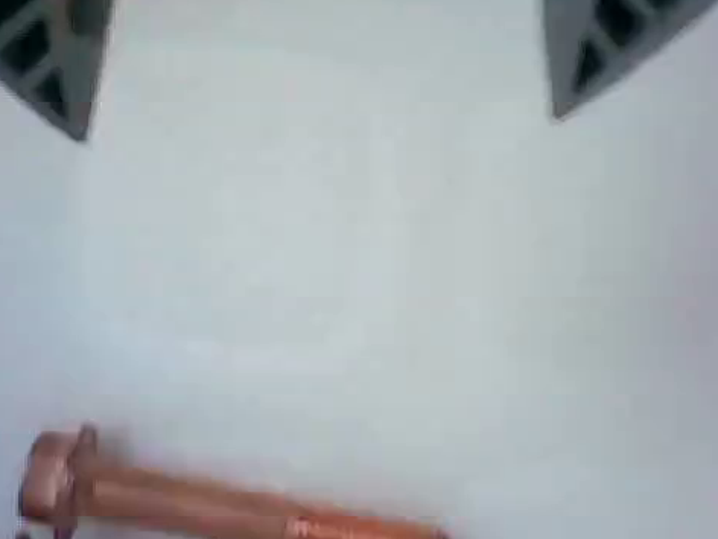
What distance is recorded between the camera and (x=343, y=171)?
0.23m

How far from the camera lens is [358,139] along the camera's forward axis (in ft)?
0.74

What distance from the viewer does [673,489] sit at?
232 millimetres

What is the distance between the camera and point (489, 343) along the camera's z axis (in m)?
0.23

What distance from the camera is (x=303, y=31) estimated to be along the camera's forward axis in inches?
8.85

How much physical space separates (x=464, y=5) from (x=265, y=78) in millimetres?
69

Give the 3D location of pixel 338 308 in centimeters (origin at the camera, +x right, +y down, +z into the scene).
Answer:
(-0.7, 1.3, 22.9)

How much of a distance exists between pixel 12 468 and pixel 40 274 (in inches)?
2.63

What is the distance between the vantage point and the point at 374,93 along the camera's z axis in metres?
0.23

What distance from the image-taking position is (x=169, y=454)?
0.23 m

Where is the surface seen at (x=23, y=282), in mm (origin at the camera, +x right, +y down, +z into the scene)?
(-114, 4, 227)

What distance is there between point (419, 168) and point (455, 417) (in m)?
0.08

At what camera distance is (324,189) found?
0.23 meters

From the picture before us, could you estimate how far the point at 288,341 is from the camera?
229 mm

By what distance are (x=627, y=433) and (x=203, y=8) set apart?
19.6 centimetres

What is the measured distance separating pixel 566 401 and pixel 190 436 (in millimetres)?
124

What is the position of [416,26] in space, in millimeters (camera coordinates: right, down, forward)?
(19, -80, 225)

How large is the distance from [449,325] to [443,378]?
18 mm
